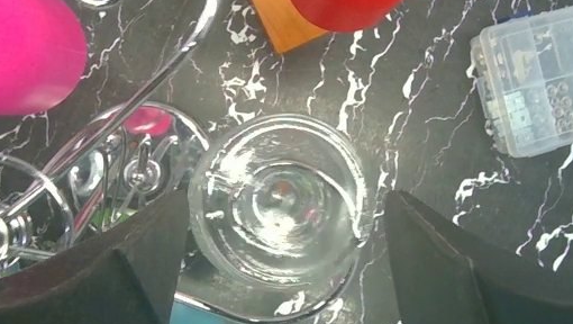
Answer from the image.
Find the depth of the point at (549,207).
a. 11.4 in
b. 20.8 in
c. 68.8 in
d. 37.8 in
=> b. 20.8 in
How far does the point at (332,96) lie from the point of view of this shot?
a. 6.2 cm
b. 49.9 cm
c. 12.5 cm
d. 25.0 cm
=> b. 49.9 cm
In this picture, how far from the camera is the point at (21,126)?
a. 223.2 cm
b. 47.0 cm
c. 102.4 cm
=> b. 47.0 cm
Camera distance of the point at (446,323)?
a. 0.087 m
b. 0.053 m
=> a. 0.087 m
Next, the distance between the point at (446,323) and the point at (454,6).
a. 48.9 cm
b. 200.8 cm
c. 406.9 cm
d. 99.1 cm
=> a. 48.9 cm
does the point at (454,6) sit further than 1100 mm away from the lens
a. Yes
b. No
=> b. No
